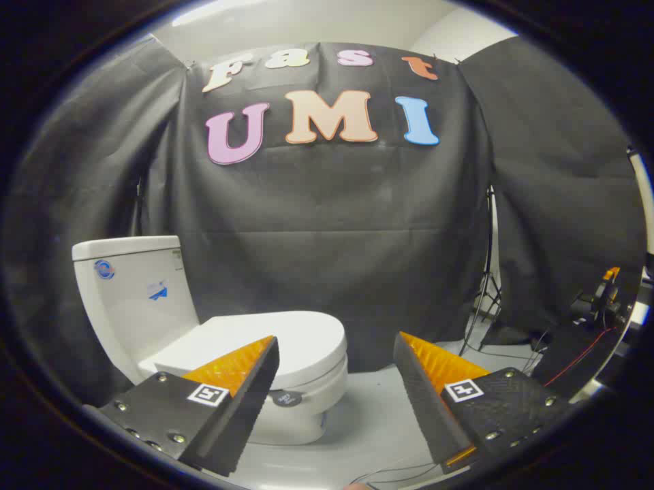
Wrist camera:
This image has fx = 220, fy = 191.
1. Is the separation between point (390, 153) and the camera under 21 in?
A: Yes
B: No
B
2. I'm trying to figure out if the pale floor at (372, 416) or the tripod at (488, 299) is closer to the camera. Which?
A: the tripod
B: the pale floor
B
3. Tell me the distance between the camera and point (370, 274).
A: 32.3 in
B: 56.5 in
A
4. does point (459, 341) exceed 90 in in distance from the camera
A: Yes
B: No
B
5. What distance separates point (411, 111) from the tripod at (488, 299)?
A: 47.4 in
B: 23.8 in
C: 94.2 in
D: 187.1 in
A
